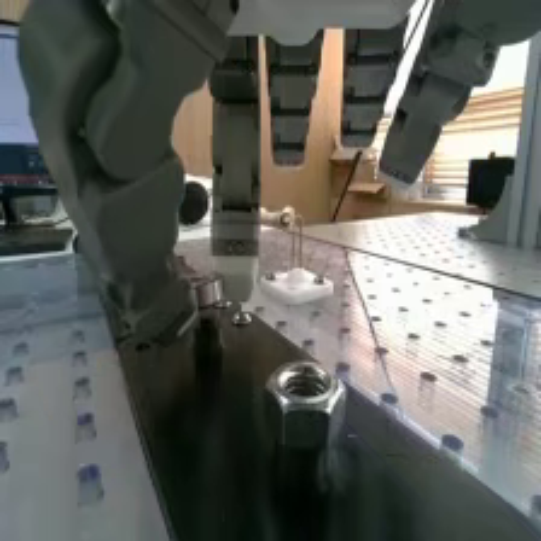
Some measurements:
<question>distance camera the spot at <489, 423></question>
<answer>0.112 m</answer>
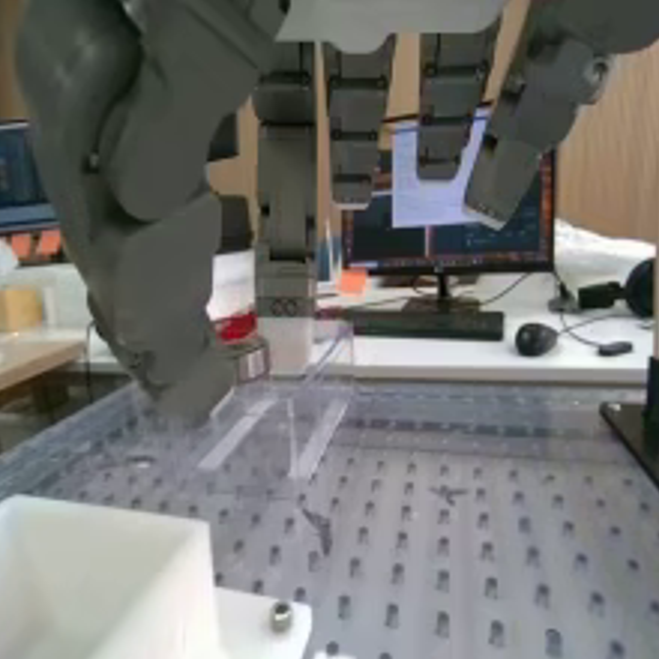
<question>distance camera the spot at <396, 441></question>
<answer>0.369 m</answer>
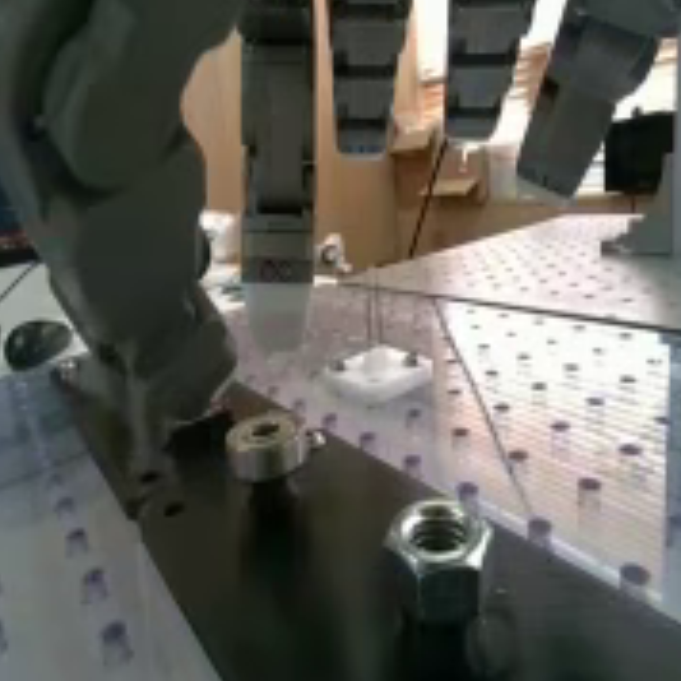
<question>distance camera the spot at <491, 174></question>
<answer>2.958 m</answer>
